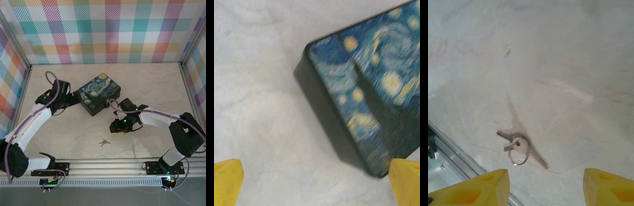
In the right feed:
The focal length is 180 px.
### How far am I from the key at (518,148), measured at the fingertips? Answer in a sentence.
I'd put it at 8.7 cm.

